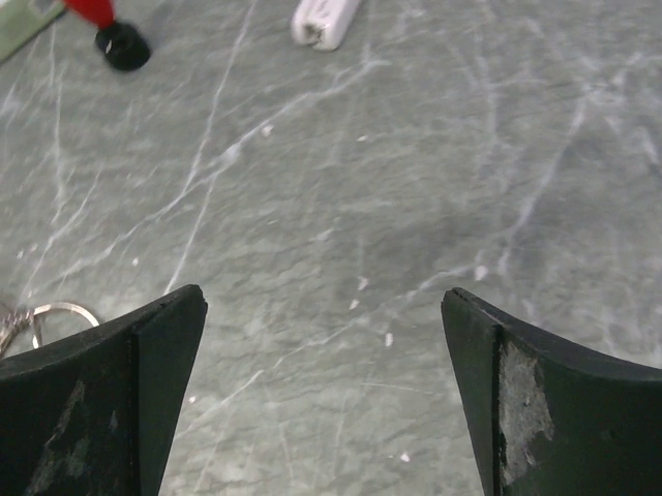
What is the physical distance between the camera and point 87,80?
36.2cm

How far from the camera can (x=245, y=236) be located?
0.292 m

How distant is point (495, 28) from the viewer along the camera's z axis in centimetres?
34.3

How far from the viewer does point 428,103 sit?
320 millimetres

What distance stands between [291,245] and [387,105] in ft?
0.451

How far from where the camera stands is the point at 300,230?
0.290m

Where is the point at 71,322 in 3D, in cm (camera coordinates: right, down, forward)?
(-18.5, 5.4, 27.9)

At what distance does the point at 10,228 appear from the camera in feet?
1.023

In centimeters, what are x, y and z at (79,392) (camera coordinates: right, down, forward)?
(-5.0, 2.9, 7.8)

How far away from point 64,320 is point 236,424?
14.4 centimetres

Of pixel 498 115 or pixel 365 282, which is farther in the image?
pixel 498 115

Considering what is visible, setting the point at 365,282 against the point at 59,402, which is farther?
the point at 365,282

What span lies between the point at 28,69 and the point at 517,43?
438mm

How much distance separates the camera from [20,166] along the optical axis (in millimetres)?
333

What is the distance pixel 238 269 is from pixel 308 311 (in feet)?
0.193

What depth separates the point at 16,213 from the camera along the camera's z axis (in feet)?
1.039

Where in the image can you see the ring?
(57,311)

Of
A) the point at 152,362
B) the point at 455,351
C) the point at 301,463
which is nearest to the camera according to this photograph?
the point at 152,362
